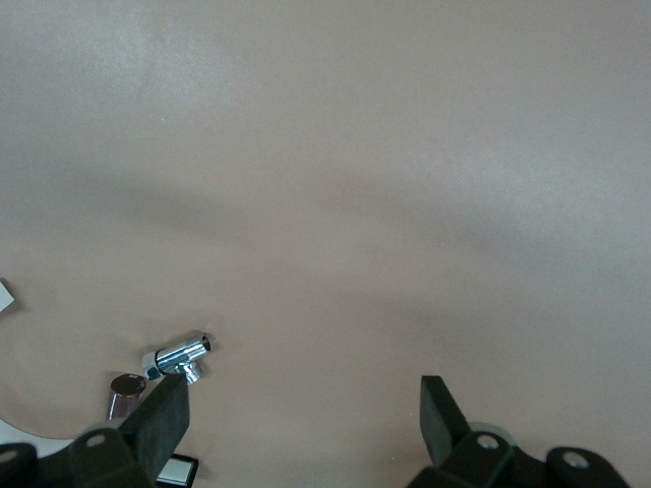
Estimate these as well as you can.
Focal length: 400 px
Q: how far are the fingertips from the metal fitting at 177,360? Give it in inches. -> 8.7
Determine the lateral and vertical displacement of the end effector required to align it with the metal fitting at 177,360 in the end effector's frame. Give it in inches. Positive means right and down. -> -4.8, 2.0
